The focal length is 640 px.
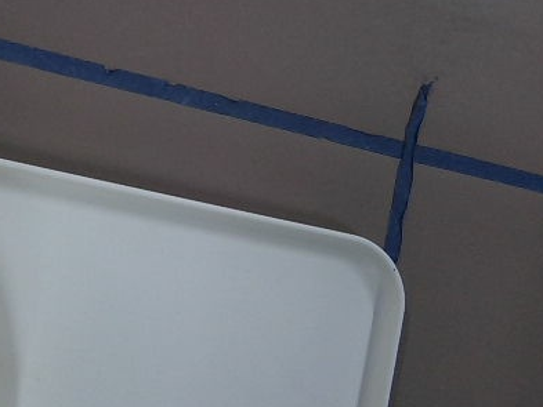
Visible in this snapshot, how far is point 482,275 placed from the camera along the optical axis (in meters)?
0.368

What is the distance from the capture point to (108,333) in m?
0.305

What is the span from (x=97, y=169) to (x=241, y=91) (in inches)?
3.27

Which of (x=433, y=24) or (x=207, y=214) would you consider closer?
(x=207, y=214)

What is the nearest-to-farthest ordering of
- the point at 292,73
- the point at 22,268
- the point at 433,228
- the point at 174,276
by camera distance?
the point at 22,268 → the point at 174,276 → the point at 292,73 → the point at 433,228

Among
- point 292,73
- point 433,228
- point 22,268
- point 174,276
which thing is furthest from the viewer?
point 433,228

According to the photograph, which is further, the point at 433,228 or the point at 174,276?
the point at 433,228

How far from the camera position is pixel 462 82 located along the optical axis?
1.200ft

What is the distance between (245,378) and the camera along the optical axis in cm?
32.4

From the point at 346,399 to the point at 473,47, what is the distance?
204 mm

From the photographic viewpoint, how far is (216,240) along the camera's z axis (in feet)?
1.053

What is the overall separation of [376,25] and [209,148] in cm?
11.5

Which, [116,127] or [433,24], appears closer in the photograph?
[116,127]

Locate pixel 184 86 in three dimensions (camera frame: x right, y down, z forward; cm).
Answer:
(-4.4, -5.9, 31.9)

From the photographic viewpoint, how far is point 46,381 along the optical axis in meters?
0.296

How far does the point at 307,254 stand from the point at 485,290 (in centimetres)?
10.6

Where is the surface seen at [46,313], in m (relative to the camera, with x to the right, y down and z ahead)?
(-0.106, 0.052, 0.296)

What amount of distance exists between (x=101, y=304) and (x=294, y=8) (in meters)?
0.181

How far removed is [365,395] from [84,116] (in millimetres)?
201

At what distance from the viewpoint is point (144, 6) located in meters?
0.313

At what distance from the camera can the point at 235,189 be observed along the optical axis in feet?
1.070

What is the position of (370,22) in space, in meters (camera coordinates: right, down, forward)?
(0.053, -0.097, 0.350)

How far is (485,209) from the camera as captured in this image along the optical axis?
36.9 cm
